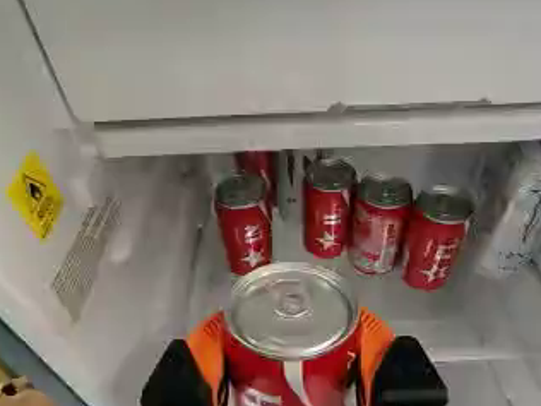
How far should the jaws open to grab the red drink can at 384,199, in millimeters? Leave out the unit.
50
